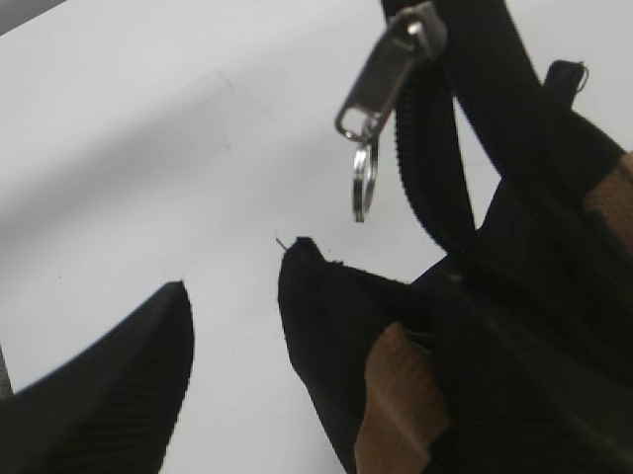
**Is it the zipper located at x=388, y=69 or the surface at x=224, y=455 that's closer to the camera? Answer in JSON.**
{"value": "zipper located at x=388, y=69"}

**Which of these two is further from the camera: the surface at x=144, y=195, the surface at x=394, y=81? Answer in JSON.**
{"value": "surface at x=144, y=195"}

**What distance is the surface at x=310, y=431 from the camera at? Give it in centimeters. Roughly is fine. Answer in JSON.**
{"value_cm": 28}

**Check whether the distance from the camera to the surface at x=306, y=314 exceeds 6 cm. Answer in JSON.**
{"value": true}

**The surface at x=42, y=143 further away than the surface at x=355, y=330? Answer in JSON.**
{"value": true}

